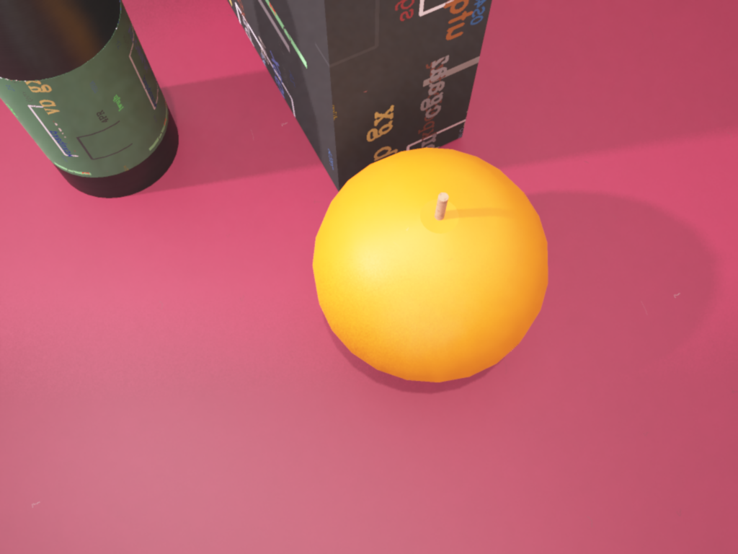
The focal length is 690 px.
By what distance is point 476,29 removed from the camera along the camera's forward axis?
0.207 meters

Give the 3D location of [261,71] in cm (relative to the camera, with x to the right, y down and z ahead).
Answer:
(-4.3, -8.1, 27.5)

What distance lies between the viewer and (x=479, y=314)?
178mm

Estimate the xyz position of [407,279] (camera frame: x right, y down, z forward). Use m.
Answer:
(0.010, 0.001, 0.176)

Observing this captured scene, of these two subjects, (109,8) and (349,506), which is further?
(349,506)

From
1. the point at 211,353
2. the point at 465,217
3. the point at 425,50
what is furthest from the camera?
the point at 211,353

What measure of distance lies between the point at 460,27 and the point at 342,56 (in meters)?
0.039

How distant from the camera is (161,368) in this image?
0.229 meters

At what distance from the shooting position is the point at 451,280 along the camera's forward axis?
0.575ft

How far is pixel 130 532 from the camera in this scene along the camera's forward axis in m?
0.210

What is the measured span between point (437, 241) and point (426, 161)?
0.086 ft

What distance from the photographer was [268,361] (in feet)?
0.754

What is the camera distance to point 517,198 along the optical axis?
19.0 cm

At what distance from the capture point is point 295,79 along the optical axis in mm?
235

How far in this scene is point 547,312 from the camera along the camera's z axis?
236mm

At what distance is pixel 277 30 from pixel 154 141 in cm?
5.7

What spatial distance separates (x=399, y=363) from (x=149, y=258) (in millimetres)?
106

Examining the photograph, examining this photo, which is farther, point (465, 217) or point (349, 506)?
point (349, 506)

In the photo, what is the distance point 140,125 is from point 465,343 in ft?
0.426

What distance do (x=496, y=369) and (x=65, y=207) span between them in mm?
164

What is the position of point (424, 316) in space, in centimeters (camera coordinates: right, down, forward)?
(1.4, 1.0, 17.7)

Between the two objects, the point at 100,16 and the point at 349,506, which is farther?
the point at 349,506

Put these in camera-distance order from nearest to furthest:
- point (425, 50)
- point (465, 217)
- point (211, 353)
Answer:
point (465, 217) → point (425, 50) → point (211, 353)
